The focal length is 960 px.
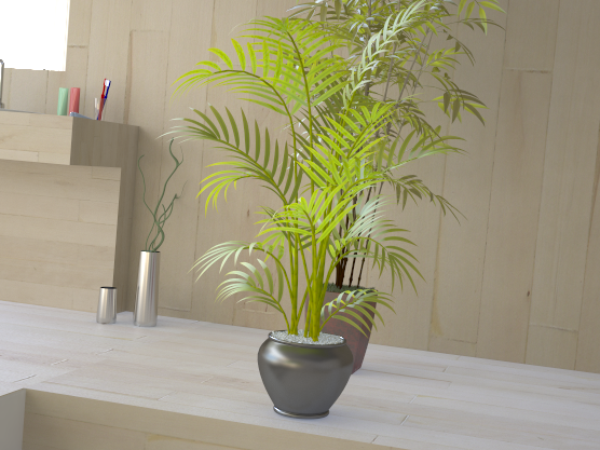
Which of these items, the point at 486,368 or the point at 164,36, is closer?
the point at 486,368

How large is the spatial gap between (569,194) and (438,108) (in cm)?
58

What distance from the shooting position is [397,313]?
369 centimetres

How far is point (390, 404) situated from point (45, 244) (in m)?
1.84

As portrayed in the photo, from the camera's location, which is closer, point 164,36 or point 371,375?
point 371,375

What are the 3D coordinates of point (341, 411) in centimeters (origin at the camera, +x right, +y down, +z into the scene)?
(11, 51, 263)

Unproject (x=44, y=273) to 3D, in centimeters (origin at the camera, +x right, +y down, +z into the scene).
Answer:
(-105, 20, 398)

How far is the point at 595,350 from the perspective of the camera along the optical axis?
348cm

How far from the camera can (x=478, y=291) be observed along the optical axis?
360cm

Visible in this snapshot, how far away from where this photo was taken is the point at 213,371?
9.86 ft

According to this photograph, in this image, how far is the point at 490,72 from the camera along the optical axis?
3.56 m

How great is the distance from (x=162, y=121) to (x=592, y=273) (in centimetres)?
181

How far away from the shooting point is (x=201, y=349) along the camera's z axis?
3348mm

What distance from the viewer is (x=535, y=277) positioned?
3.53 m

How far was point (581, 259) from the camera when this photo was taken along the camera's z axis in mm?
3485

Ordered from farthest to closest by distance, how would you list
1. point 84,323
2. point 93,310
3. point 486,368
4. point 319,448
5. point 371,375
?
point 93,310 → point 84,323 → point 486,368 → point 371,375 → point 319,448

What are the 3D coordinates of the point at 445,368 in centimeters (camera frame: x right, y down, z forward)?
(51, 50, 335)

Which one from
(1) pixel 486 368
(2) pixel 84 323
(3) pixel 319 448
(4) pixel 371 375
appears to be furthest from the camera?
(2) pixel 84 323

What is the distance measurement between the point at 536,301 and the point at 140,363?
148 cm

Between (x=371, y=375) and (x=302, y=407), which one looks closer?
(x=302, y=407)

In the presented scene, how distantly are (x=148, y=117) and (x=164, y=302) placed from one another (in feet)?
2.53

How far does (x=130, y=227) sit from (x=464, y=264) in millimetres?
1389

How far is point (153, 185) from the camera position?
3971 millimetres
